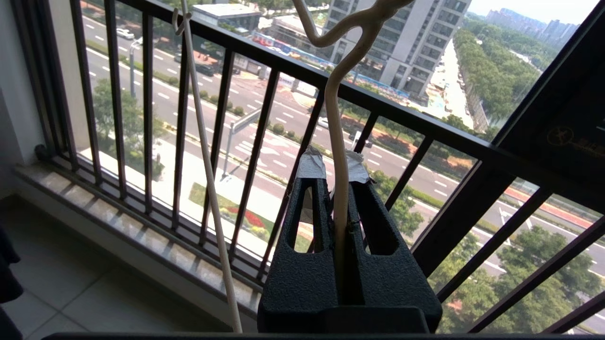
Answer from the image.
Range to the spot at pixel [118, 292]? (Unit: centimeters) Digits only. 126.6
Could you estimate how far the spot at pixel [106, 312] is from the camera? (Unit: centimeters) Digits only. 119.9
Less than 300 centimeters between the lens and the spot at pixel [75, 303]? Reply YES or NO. YES
